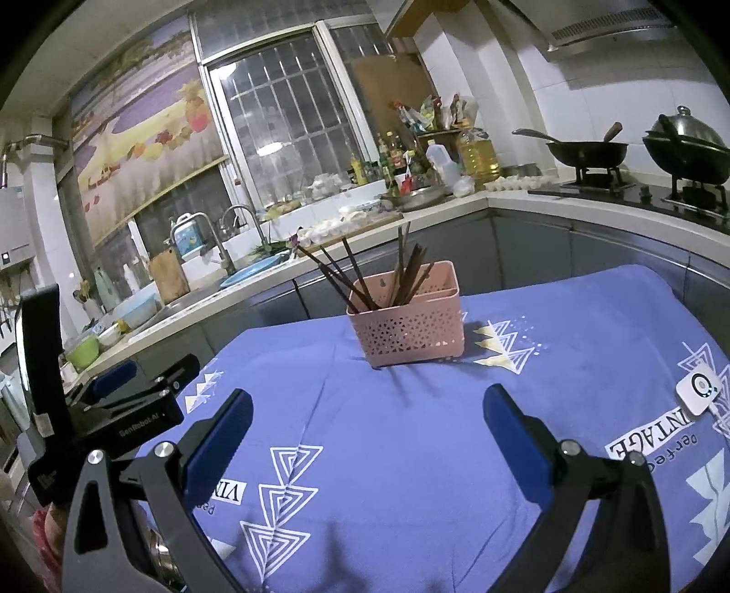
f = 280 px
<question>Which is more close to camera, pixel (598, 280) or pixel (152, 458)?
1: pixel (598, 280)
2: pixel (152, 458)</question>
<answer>2: pixel (152, 458)</answer>
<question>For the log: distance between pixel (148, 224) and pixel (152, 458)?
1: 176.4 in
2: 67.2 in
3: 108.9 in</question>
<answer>2: 67.2 in</answer>
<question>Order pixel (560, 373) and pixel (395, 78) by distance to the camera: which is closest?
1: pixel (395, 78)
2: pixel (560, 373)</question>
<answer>2: pixel (560, 373)</answer>
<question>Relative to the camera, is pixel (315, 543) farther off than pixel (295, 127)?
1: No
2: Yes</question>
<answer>1: No</answer>
